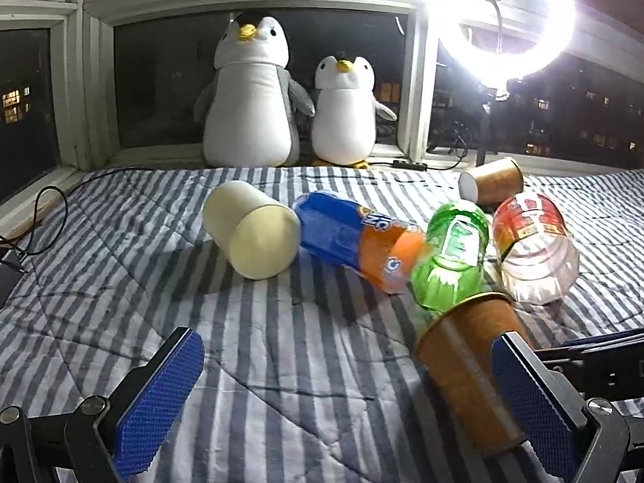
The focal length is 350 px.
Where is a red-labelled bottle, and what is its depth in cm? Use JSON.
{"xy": [534, 243], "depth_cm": 28.7}
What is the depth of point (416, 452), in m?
0.170
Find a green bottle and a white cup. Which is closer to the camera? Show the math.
Green bottle: pixel (452, 258), depth ≈ 26.0 cm
White cup: pixel (253, 229), depth ≈ 28.9 cm
Compare the depths: 26.0 < 28.9
Closer to the camera: green bottle
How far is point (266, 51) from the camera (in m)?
0.508
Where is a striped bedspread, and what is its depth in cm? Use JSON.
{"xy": [290, 381], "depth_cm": 21.3}
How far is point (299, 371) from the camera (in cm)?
22.0
